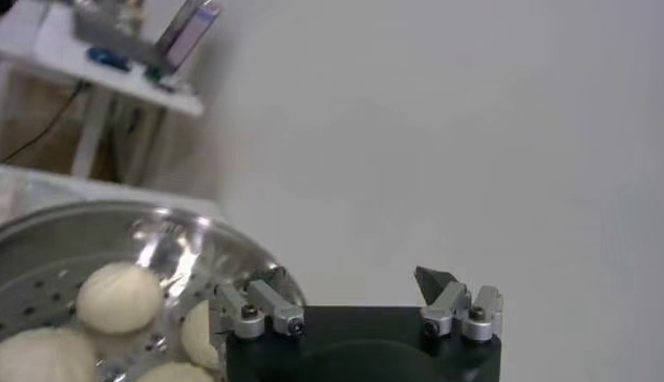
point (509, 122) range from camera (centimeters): 41.9
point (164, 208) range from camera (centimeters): 42.5
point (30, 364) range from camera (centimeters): 23.4
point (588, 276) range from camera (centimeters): 33.0
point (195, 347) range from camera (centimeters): 33.8
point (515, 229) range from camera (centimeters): 39.0
